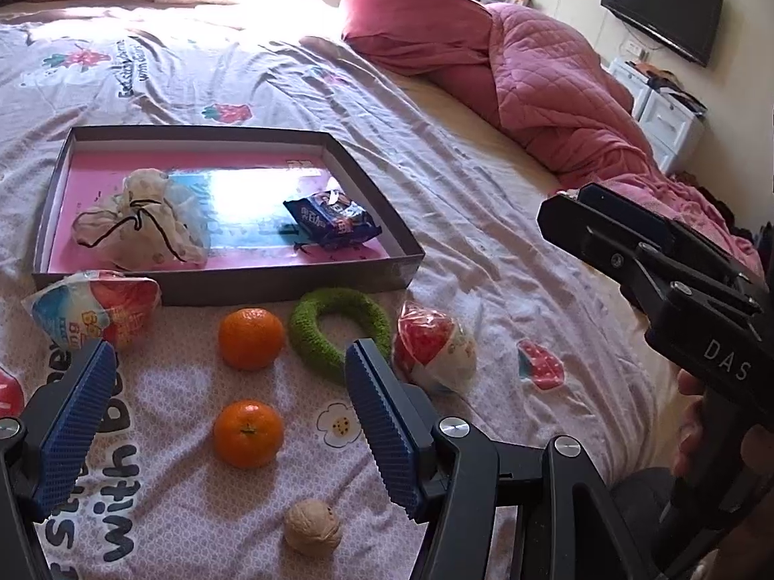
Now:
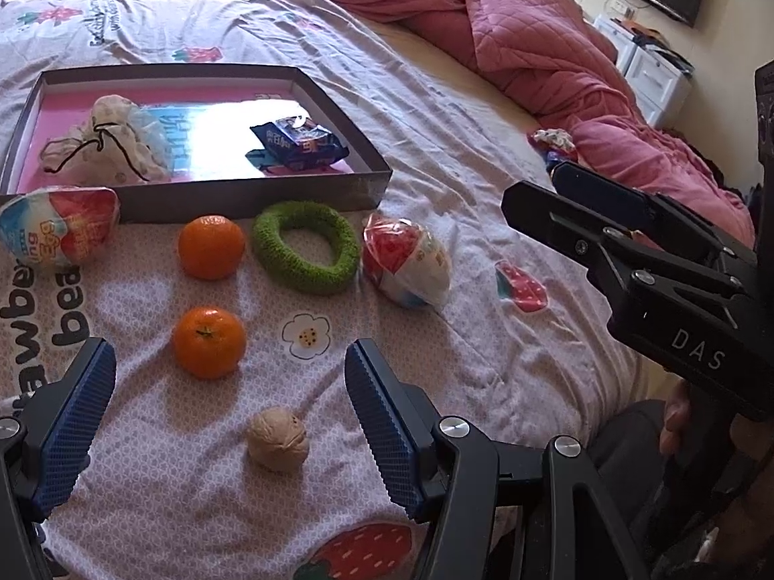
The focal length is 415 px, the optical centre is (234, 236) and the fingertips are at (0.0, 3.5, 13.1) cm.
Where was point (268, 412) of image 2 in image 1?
[305, 505]
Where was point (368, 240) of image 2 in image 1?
[402, 331]
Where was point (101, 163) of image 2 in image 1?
[138, 242]
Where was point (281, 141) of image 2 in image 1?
[316, 220]
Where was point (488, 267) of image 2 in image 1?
[510, 348]
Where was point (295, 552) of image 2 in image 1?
out of view
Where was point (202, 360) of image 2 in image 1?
[243, 455]
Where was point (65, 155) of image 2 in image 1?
[101, 230]
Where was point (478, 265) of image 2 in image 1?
[501, 346]
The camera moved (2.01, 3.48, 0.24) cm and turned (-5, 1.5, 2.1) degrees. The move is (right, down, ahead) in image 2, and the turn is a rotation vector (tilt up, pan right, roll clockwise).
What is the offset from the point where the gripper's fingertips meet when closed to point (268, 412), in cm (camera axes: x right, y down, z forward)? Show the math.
Same point in image 1: (305, 505)
Lens distortion: too large to triangulate
Depth by eye ≈ 18.0 cm
Right of the camera ≈ 1.6 cm
Down from the camera ≈ 8.2 cm
Offset = (right, down, depth) − fingertips = (1.6, 8.2, 18.0) − (0.0, 3.5, 13.1) = (1.6, 4.7, 4.9) cm
Would the fingertips close on that exact spot? no
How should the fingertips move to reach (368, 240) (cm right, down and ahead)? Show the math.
Same point in image 1: (402, 331)
Lens distortion: too large to triangulate
Depth by eye ≈ 26.0 cm
Right of the camera ≈ 8.8 cm
Down from the camera ≈ 0.2 cm
Offset = (right, down, depth) − fingertips = (8.8, 0.2, 26.0) − (0.0, 3.5, 13.1) = (8.8, -3.3, 12.9) cm
Would the fingertips close on that exact spot? no
